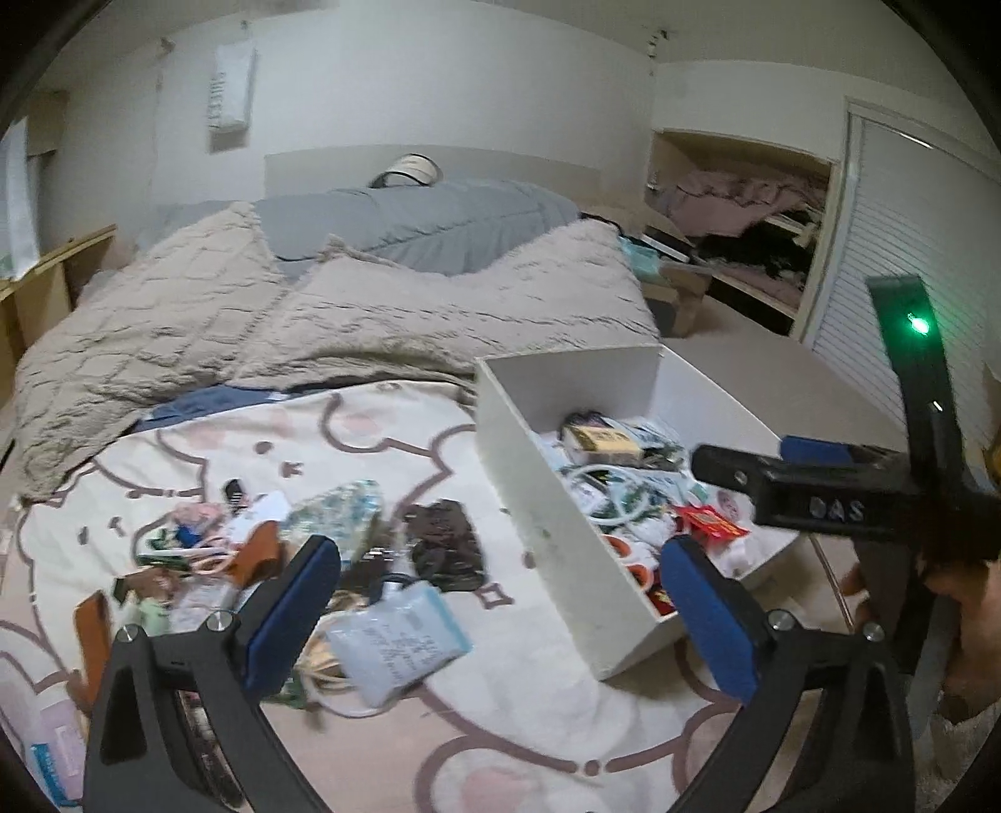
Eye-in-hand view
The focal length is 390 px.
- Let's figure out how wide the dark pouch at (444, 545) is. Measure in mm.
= 60
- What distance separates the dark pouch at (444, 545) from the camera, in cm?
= 29.7
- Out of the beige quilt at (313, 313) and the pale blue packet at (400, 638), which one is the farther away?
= beige quilt
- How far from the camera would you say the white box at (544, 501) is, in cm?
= 29.0
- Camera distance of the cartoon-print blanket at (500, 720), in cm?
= 21.7
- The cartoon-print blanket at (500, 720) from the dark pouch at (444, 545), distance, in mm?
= 146
